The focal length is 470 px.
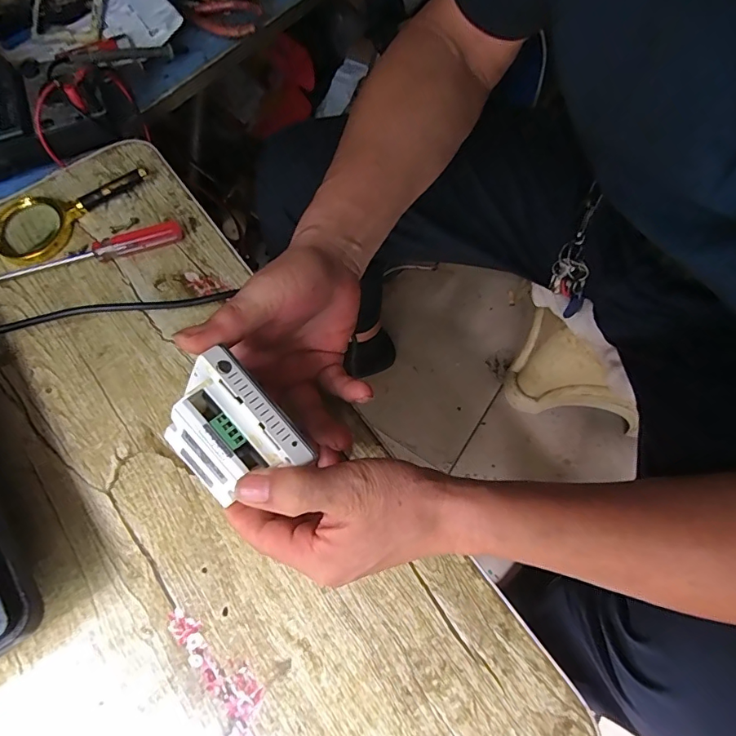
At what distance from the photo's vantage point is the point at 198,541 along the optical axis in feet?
1.131

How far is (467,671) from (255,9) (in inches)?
28.57

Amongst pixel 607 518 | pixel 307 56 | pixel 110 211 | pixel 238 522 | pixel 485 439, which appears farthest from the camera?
pixel 307 56

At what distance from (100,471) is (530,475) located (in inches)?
27.01

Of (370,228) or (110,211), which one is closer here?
(370,228)

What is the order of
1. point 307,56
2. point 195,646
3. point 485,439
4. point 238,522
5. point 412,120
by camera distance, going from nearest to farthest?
point 238,522 < point 195,646 < point 412,120 < point 485,439 < point 307,56

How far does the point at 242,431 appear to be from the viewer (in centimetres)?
25.9

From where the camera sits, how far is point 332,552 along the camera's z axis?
0.259 meters

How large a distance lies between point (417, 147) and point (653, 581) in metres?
0.341

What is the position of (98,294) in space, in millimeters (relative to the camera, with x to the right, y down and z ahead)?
(-244, -67, 421)

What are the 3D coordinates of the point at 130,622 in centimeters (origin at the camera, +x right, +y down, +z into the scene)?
(-16.7, 17.9, 32.6)

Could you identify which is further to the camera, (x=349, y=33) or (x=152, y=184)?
(x=349, y=33)

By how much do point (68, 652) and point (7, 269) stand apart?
0.334 m

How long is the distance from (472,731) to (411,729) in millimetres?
40

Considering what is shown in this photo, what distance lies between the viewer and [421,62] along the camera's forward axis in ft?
1.215

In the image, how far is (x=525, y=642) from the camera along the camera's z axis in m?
0.321

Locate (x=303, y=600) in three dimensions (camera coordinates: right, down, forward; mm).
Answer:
(-46, 165, 331)

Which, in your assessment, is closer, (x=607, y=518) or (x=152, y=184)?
(x=607, y=518)

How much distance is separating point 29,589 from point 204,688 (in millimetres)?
129

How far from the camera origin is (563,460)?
831 millimetres

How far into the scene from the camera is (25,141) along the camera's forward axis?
45.4cm

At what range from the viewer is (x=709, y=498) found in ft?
0.900

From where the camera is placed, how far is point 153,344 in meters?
0.402
